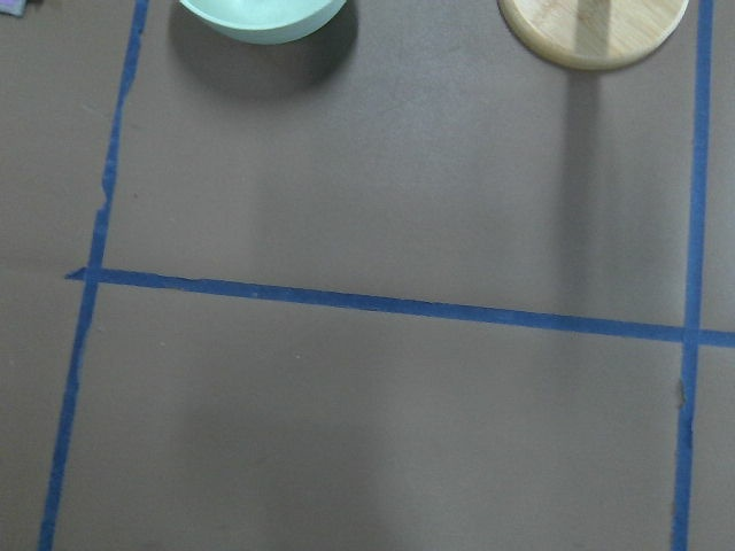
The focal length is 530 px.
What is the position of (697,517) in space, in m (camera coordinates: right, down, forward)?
(0.209, 0.155, 0.336)

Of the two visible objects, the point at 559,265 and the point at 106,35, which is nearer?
the point at 559,265

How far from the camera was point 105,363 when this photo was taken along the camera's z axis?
1.176 ft

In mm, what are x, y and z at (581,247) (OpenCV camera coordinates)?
(142, -18, 356)

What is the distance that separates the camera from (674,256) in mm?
353

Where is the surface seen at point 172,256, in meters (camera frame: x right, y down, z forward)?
(-0.134, -0.012, 0.364)

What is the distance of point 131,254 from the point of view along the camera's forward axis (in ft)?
1.198

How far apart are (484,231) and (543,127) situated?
0.083 m

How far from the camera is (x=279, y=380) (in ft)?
1.160

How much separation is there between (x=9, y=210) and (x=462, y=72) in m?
0.331

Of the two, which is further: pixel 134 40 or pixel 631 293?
pixel 134 40

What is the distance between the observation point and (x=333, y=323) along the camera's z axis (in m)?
0.356

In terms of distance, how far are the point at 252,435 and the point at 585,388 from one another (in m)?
0.220

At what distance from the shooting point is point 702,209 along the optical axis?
13.99 inches

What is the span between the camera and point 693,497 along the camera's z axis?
338 millimetres

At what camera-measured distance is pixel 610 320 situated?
35.0 cm

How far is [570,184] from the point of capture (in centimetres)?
36.0

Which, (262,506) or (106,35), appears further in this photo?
(106,35)

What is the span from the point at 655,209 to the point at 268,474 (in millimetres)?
312

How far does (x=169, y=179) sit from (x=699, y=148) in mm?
364

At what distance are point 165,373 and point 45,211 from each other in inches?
5.63
